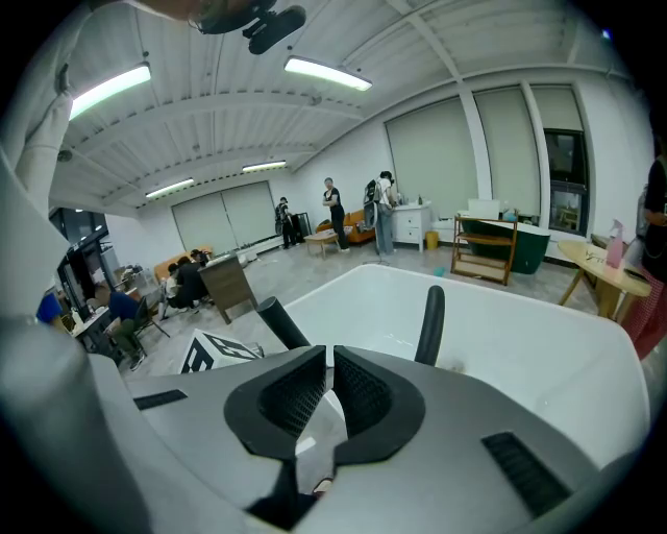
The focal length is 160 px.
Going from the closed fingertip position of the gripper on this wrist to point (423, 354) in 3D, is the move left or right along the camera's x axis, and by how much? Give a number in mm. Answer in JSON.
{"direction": "right", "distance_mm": 101}

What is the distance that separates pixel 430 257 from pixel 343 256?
1565mm

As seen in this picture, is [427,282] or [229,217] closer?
[427,282]

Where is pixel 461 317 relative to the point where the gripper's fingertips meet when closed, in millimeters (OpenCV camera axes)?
(620, 185, 504)

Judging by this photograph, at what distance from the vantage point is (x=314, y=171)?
4.311m

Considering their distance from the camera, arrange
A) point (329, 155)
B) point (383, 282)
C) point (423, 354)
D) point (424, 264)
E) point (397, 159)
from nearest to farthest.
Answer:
point (423, 354), point (383, 282), point (424, 264), point (397, 159), point (329, 155)

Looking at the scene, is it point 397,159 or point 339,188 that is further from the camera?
point 339,188

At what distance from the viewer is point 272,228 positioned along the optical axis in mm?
5135

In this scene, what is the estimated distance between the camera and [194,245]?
389.3 cm

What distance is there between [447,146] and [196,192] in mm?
6170

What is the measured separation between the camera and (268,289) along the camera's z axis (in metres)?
2.394

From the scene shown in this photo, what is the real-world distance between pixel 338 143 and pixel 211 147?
9.403 feet

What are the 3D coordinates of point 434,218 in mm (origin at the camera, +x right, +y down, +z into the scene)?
(1866, -903, 2533)

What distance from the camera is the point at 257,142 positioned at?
8.835 feet

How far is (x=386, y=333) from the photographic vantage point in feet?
3.173

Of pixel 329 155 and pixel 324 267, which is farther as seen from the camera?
pixel 329 155

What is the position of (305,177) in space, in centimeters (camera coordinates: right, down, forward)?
(-86.7, -294.8, 472.5)

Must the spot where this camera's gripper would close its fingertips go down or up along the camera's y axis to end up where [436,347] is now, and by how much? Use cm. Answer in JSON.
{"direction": "down", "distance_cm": 3.1}

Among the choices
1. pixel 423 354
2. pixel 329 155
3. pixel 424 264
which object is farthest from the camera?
pixel 329 155

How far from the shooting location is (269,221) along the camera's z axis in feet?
16.476

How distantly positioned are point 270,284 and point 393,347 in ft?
7.285

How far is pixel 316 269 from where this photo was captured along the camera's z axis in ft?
8.973

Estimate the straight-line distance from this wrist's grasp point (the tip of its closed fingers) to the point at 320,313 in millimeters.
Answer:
764

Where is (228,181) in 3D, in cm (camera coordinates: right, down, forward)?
(-319.1, -264.3, 399.7)

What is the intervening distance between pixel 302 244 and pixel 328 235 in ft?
6.130

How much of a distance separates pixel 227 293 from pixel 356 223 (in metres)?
2.669

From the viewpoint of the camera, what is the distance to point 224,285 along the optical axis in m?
1.539
